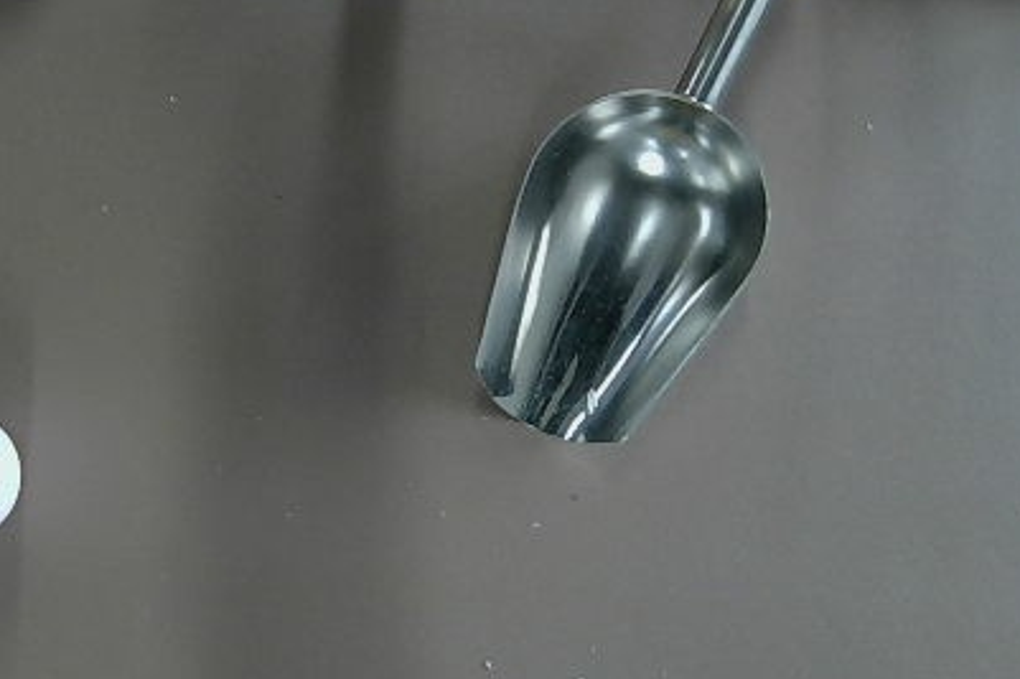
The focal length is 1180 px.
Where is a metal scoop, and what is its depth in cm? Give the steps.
Location: (639, 222)
Edges: (586, 110), (764, 199)
Span in the image = √((764 - 586)² + (199 - 110)²) = 199 px
Actual span ≈ 7.7 cm
Depth = focal length × actual span / span in the image = 1180 × 7.7 / 199 = 45.7 cm
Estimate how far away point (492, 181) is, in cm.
50.9
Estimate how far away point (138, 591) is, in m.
0.51
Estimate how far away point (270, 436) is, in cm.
51.2
